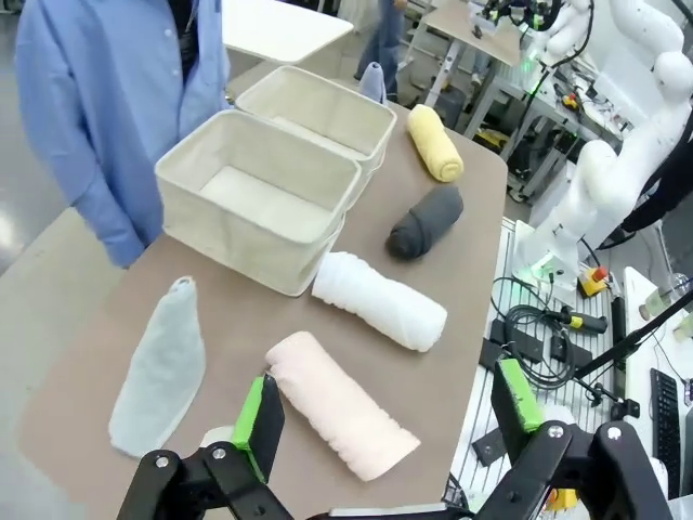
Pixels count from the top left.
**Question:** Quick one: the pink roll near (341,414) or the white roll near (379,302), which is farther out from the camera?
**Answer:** white roll

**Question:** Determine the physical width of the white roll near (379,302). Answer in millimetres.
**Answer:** 77

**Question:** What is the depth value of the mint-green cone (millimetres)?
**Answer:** 394

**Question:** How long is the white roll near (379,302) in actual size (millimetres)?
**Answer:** 210

